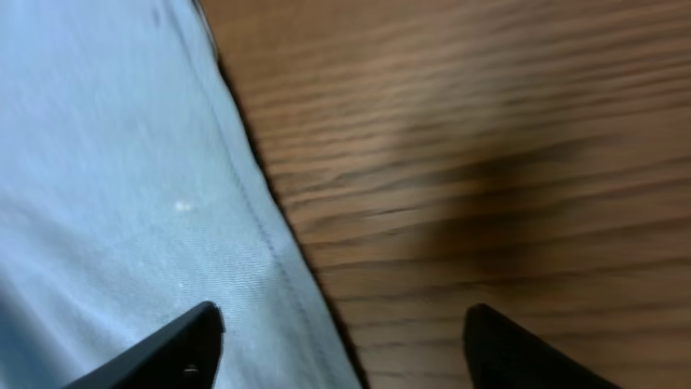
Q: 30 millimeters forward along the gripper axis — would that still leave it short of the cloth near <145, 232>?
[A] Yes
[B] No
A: A
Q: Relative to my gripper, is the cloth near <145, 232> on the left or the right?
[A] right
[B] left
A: B
